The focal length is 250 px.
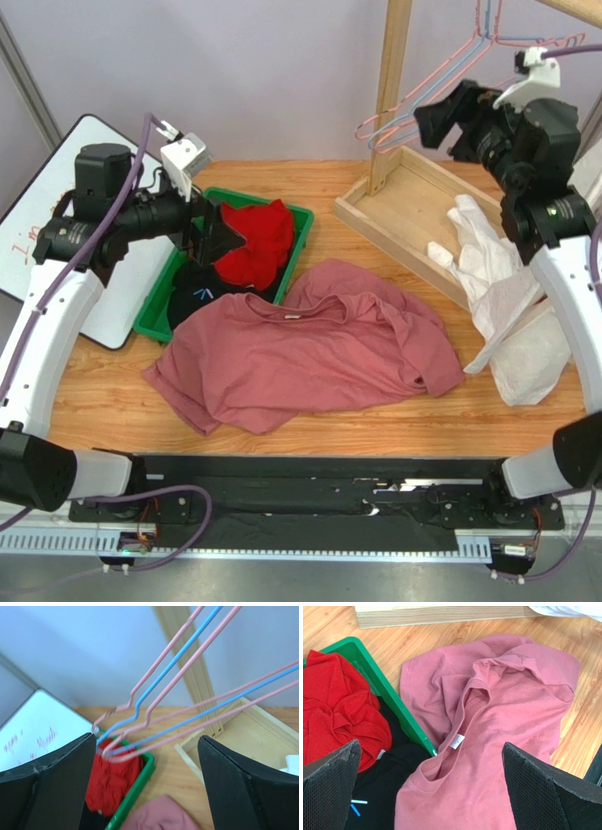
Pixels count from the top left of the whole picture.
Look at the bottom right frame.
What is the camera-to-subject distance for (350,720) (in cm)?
39.4

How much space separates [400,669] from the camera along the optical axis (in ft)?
1.632

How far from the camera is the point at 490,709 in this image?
471mm

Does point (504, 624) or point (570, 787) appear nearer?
point (570, 787)

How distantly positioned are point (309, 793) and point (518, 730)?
1.340 ft

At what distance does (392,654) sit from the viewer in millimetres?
505

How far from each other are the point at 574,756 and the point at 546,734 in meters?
0.082

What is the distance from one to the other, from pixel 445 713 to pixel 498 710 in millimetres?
98

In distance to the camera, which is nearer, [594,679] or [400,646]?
[400,646]

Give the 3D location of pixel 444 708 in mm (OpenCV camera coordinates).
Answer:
(-16, -18, 475)

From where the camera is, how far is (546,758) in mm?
463

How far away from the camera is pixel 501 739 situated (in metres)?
0.434

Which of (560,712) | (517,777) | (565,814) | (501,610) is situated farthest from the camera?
(501,610)

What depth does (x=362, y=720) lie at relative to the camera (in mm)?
408

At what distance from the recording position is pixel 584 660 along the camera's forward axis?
0.590m

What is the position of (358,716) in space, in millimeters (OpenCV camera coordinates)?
(-153, -2, 403)

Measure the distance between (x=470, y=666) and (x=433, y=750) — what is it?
0.636ft

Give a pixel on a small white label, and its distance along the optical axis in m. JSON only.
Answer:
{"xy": [456, 742], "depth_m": 0.402}
